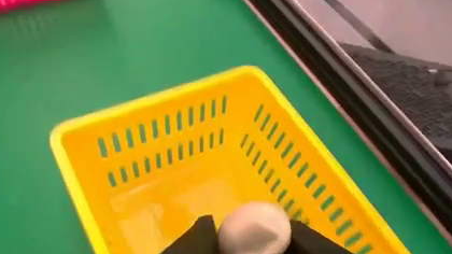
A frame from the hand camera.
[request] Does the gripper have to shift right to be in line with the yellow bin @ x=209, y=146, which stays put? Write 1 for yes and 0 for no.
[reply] 0
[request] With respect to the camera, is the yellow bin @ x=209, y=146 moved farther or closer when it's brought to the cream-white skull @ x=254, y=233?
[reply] Closer
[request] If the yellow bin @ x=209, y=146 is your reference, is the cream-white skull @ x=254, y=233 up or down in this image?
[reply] Down
